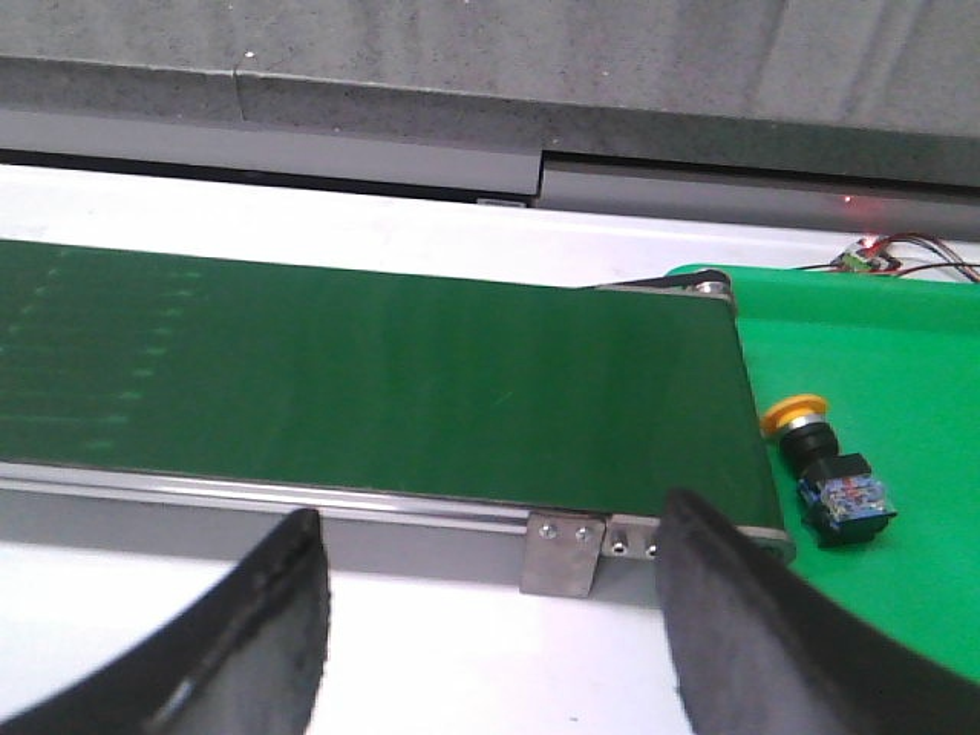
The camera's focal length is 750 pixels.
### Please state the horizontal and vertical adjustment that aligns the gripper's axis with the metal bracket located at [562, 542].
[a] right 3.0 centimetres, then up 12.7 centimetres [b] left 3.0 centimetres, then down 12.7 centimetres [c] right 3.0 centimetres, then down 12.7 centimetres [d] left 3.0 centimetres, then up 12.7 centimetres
c

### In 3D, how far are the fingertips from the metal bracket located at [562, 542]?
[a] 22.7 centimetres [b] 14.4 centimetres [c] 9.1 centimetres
a

